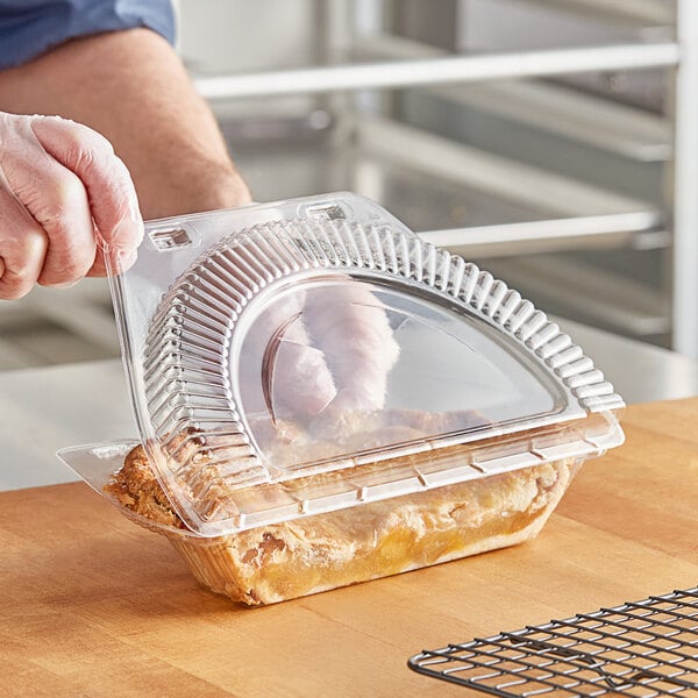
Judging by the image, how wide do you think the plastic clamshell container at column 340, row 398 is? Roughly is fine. about 22 cm
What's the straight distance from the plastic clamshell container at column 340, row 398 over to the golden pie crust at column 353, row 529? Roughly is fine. about 6 cm
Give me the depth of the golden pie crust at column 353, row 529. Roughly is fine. about 100 cm
